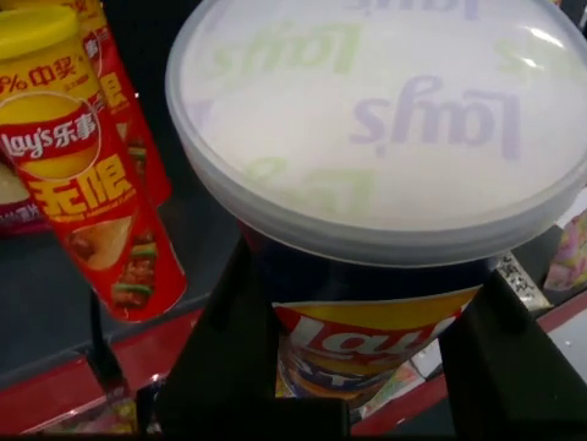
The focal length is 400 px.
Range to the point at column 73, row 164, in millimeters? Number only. 217
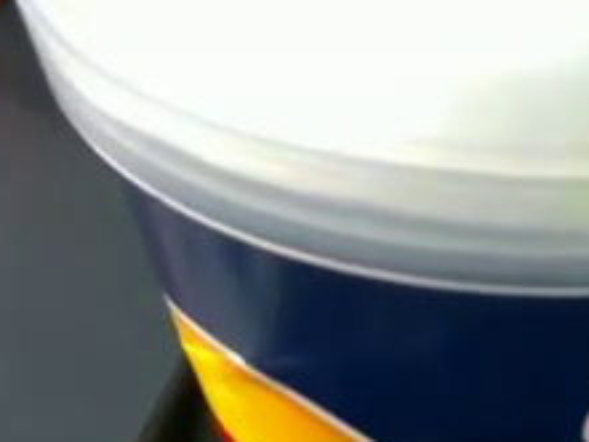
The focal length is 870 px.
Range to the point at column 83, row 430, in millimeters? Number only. 261
